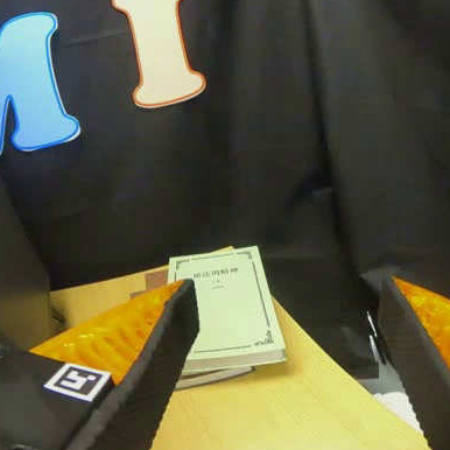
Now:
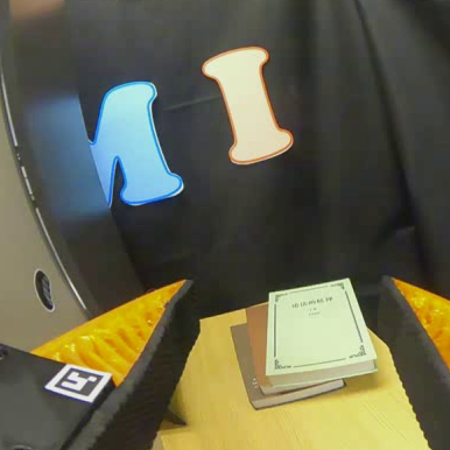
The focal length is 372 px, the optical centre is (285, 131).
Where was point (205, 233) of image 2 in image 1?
[102, 185]
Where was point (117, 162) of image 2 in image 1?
[9, 102]
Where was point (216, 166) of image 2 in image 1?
[117, 108]
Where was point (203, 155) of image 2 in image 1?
[104, 96]
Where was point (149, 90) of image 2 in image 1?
[50, 22]
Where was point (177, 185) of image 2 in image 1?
[74, 129]
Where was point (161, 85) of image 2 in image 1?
[64, 17]
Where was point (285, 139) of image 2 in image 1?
[196, 82]
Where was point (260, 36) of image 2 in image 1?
out of view
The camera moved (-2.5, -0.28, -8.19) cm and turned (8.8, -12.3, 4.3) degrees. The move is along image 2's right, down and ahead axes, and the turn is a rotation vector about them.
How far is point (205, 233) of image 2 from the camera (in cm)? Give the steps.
Same point in image 1: (102, 185)
Lens distortion: too large to triangulate
Depth ~ 84.0 cm
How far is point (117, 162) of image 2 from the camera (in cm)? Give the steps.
Same point in image 1: (9, 102)
Lens distortion: too large to triangulate
Depth ~ 76.0 cm
